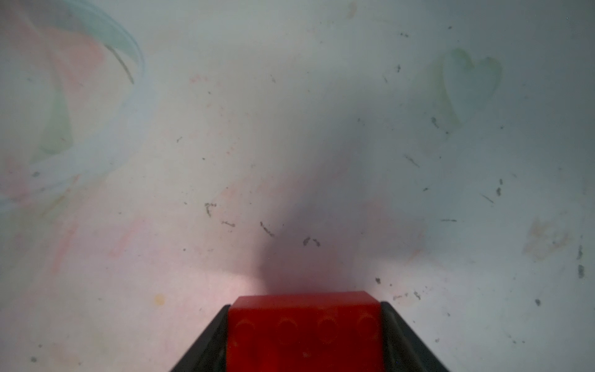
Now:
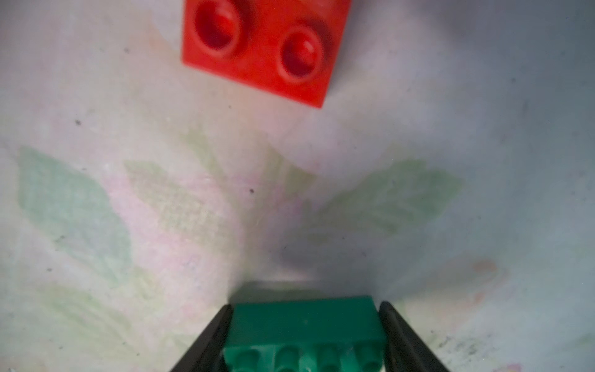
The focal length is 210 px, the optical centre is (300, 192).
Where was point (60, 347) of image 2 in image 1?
out of view
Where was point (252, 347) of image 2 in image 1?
moved
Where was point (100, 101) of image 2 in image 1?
out of view
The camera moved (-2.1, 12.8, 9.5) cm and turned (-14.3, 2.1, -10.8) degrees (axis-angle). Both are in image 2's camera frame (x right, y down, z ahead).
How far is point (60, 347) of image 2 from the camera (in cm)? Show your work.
Same point in image 1: out of view, so can't triangulate
Depth: about 9.9 cm
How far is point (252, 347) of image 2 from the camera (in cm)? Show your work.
Same point in image 1: it moved, so can't triangulate
Depth: about 7.8 cm
